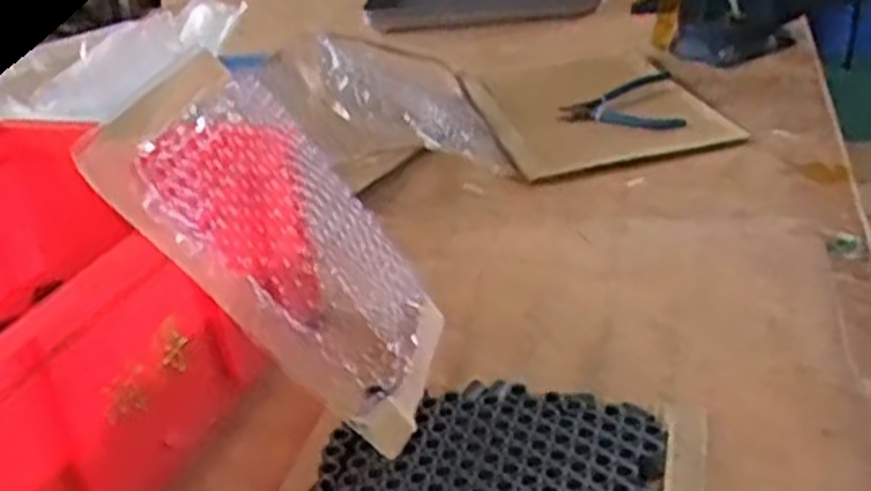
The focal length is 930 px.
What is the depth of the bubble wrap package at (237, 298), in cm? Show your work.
Edge pixels: (104, 124), (413, 433)
Physical size ≈ 28.3 cm
Apparent size = √((413 - 104)² + (433 - 124)²) = 437 px
Distance from the camera = focal length × physical size / apparent size = 930 × 28.3 / 437 = 60.2 cm
